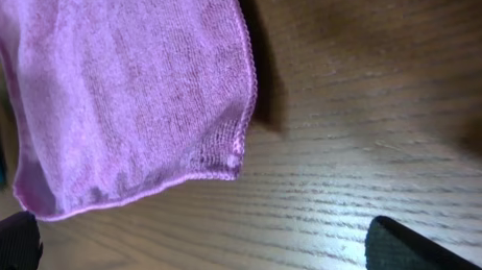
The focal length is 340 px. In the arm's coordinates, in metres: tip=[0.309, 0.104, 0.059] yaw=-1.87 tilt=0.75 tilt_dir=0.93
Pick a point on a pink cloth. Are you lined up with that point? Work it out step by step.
Pink cloth: pixel (105, 3)
Where the gripper would land, going straight down: (310, 171)
Error right in the image ≈ -0.148 m
Error up in the image ≈ 0.082 m
Image right, in the arm's axes = (cos(yaw), sin(yaw)) = (cos(-1.87), sin(-1.87)) = (-0.295, -0.956)
Image up, in the arm's axes = (-sin(yaw), cos(yaw)) = (0.956, -0.295)
Move = error right · image right + error up · image up = -0.148 · (-0.295, -0.956) + 0.082 · (0.956, -0.295) = (0.122, 0.117) m
Target = tip + move = (0.309, 0.104) + (0.122, 0.117) = (0.431, 0.221) m
Distance to move = √(0.122² + 0.117²) = 0.169 m
Lined up (within 0.02 m)? 0.169 ≥ 0.02, so no
